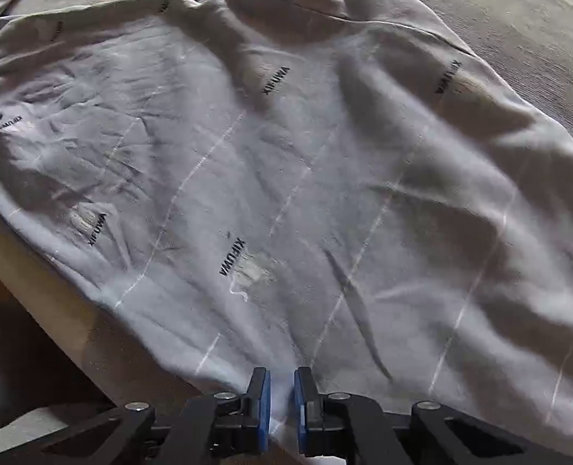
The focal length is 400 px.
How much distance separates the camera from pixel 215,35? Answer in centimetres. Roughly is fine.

Roughly 21 centimetres from the viewpoint.

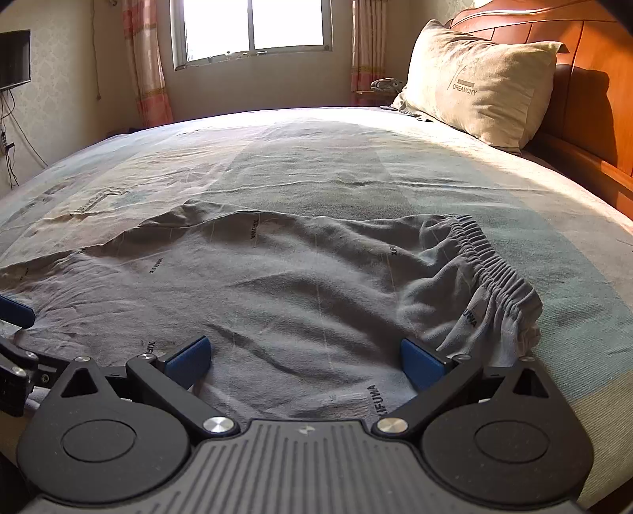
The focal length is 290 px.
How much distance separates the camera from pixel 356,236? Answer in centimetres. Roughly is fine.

Roughly 22 centimetres from the viewpoint.

